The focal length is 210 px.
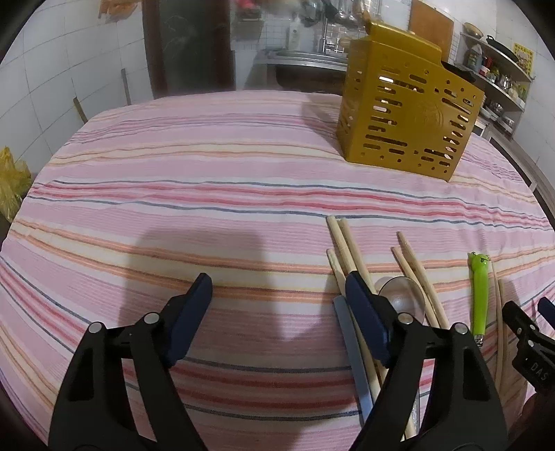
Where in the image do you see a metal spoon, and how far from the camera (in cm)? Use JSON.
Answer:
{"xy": [404, 295], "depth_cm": 11.0}

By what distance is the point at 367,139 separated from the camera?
0.188 metres

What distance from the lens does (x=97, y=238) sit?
12.9 centimetres

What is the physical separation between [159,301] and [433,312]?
0.572 feet

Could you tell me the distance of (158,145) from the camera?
0.211 m

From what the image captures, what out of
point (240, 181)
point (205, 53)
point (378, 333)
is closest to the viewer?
point (378, 333)

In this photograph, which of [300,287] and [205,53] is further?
[205,53]

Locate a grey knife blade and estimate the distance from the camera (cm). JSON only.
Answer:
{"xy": [350, 343], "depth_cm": 9.7}

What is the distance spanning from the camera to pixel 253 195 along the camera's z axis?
6.53 inches

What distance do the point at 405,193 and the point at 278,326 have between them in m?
0.163

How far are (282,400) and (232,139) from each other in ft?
0.760

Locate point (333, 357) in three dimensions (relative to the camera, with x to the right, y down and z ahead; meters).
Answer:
(0.030, 0.072, 0.094)

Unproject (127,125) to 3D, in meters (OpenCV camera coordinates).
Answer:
(-0.240, -0.154, 0.256)

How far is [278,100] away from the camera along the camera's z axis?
0.303m

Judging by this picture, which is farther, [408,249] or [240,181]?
[240,181]

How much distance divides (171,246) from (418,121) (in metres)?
0.243

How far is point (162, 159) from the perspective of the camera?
0.195 m

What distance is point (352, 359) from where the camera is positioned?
0.092m

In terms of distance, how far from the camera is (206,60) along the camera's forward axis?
1096mm
